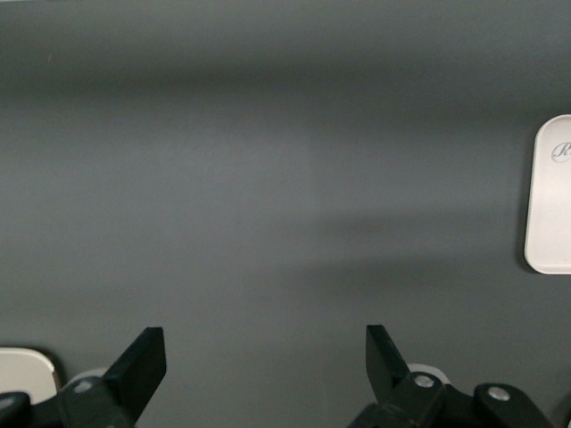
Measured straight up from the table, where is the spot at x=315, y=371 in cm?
0.0 cm
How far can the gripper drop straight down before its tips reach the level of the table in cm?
33.6 cm
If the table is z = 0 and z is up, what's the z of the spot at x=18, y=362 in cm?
3.4 cm
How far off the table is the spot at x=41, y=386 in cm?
4.2 cm
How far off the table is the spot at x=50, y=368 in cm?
2.1 cm
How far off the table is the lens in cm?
49.0 cm
